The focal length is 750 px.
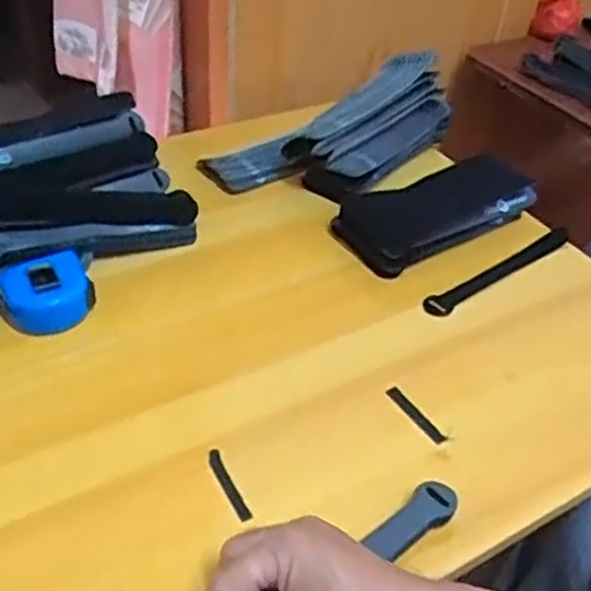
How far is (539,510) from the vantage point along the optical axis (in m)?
0.52

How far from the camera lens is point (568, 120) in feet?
3.18

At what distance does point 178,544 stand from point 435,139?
56.4 cm

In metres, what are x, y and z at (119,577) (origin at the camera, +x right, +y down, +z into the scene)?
(-0.109, 0.174, 0.472)

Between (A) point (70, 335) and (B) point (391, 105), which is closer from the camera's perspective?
(A) point (70, 335)

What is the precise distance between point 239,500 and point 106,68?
71.4cm

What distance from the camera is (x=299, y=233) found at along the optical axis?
0.75 m

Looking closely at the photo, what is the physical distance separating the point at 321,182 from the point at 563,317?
0.926 ft

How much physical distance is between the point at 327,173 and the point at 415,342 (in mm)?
234

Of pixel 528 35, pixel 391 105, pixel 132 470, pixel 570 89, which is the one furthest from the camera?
pixel 528 35

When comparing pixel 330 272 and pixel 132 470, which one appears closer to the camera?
pixel 132 470

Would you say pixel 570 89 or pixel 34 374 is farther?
pixel 570 89

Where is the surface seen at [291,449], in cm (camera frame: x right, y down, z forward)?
(-0.3, 11.1, 54.3)

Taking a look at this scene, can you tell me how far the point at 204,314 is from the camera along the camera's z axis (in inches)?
26.27

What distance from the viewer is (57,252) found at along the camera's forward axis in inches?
25.72

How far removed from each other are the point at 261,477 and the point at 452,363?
193 millimetres

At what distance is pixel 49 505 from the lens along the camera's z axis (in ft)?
1.62

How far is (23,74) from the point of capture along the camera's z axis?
6.463 feet

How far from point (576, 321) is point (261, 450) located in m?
0.32

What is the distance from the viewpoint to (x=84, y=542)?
0.48 meters

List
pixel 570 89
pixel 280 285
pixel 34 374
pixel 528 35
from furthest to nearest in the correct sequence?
pixel 528 35
pixel 570 89
pixel 280 285
pixel 34 374

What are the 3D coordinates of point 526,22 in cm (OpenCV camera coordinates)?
(33.3, -39.5, 107.0)

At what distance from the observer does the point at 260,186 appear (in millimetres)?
810
